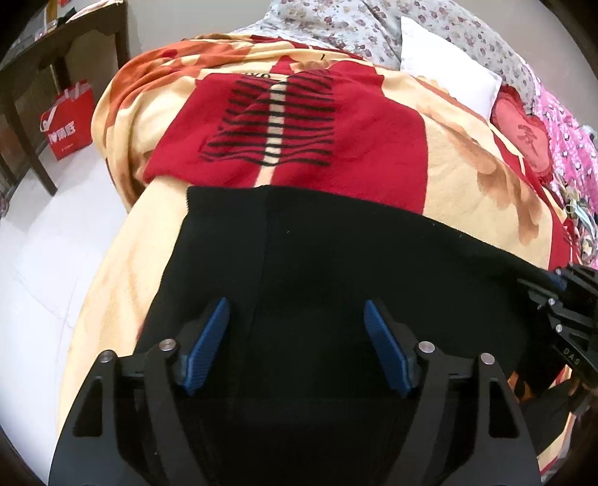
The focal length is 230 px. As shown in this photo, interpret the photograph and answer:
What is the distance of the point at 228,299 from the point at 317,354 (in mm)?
55

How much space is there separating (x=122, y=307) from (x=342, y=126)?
206 millimetres

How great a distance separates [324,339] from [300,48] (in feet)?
1.597

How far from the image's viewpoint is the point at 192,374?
0.201 ft

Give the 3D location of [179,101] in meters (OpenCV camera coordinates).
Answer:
(-0.139, -0.171, 0.210)

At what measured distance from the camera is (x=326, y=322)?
0.116 m

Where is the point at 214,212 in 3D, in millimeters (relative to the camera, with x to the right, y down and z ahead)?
(-54, -21, 145)

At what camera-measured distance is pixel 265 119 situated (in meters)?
0.167

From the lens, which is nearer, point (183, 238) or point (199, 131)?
point (183, 238)

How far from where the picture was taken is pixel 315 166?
174mm

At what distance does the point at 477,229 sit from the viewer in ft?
0.550

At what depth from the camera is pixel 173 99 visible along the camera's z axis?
210mm

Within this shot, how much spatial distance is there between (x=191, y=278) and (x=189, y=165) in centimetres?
9.3

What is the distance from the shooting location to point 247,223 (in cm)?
14.1

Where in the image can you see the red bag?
(69, 119)

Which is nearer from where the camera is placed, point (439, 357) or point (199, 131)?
point (439, 357)

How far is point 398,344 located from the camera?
7.3 centimetres

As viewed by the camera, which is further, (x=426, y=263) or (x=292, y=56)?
(x=292, y=56)
